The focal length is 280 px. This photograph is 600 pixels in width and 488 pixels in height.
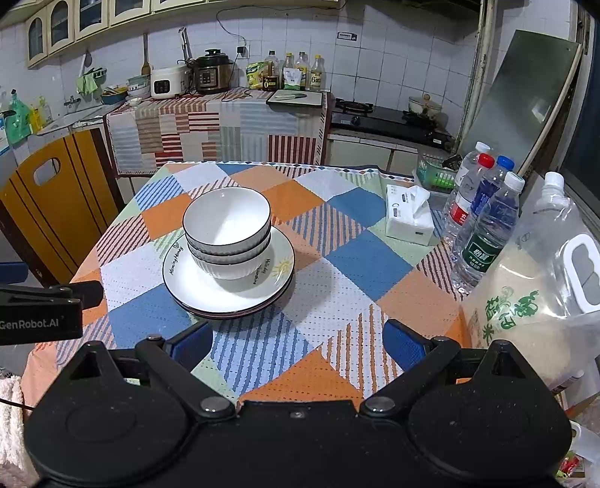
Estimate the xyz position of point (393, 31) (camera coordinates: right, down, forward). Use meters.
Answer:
(0.592, -1.393, 1.204)

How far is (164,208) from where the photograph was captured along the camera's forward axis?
0.593m

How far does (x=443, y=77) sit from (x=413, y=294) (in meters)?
1.706

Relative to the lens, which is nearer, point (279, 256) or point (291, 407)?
point (291, 407)

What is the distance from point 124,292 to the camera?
0.419 metres

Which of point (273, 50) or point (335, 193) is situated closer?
point (335, 193)

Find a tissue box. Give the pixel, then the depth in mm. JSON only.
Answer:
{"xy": [409, 222], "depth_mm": 510}

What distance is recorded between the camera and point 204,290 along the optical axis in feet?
1.345

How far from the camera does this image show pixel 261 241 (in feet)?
1.178

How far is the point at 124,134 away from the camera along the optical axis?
4.501ft

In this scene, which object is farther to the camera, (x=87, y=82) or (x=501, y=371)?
(x=87, y=82)

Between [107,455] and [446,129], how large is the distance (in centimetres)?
192.3

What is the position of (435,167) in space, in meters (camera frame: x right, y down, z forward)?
(0.312, -0.209, 0.551)

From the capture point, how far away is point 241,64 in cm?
144.0

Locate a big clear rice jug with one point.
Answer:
[544,293]

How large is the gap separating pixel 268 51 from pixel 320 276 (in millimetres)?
1617

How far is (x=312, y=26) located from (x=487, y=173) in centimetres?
154.0

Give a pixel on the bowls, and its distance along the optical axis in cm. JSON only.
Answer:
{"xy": [227, 229], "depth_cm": 39.1}

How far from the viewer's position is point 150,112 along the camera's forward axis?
1.287 meters

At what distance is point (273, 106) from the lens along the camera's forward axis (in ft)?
4.134
